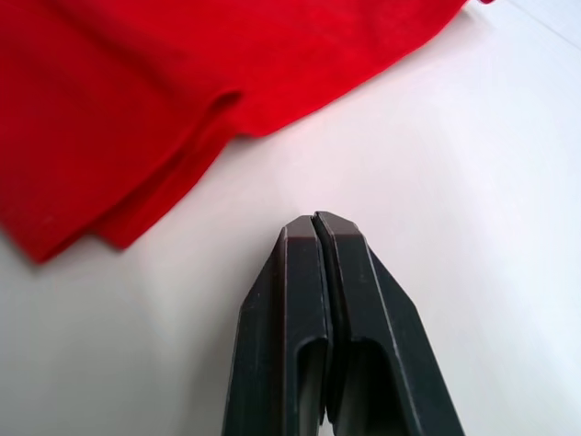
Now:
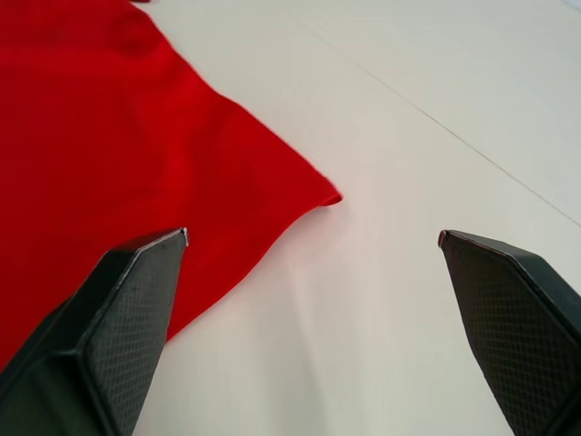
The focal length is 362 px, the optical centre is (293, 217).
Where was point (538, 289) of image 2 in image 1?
on the gripper
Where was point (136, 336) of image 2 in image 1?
on the gripper
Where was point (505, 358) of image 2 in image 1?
on the gripper
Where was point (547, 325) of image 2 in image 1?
on the gripper
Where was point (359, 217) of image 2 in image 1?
[449, 67]
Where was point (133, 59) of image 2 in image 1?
out of view
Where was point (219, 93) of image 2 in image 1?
out of view
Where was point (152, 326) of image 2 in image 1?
on the gripper
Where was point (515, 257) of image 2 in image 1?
on the gripper
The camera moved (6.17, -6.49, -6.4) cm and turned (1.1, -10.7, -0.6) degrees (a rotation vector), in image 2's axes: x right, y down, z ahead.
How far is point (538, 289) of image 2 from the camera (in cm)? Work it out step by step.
In image 1: it moves with the camera, so can't triangulate
Estimated depth ≈ 6.3 cm
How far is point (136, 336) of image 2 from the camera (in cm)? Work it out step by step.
In image 1: it moves with the camera, so can't triangulate
Estimated depth ≈ 6.8 cm
